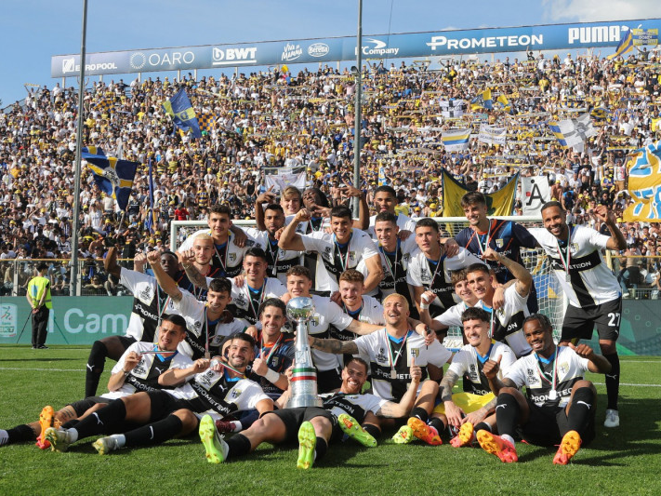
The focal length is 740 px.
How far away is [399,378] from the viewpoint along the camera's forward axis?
6.27 metres

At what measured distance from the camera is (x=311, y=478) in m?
4.45

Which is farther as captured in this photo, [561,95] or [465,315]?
[561,95]

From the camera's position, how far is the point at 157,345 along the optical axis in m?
6.10

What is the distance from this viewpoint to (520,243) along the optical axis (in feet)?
23.8

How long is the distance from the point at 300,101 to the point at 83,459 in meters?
30.0

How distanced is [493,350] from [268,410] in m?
1.93

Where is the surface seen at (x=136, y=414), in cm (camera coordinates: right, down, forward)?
(-145, 125, 553)

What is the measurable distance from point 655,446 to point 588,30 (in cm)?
3342

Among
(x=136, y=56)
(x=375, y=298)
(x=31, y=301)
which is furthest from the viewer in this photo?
(x=136, y=56)

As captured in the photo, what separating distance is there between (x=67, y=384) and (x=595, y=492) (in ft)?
23.6

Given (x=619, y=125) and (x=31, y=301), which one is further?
(x=619, y=125)

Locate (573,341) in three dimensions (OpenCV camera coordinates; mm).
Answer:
(2432, 941, 7391)

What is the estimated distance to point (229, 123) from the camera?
106ft

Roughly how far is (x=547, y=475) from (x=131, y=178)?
1539 cm

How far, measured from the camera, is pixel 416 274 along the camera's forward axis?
7.40m

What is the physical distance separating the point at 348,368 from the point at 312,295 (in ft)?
3.93

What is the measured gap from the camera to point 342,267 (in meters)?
7.51

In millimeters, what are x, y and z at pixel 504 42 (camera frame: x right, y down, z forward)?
(8617, -10184, 36567)

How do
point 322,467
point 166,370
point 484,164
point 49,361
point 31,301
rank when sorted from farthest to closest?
point 484,164 > point 31,301 > point 49,361 > point 166,370 > point 322,467

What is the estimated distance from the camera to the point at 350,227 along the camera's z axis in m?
7.35

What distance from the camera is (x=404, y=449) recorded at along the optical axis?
5377mm

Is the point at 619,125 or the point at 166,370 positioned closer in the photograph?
the point at 166,370
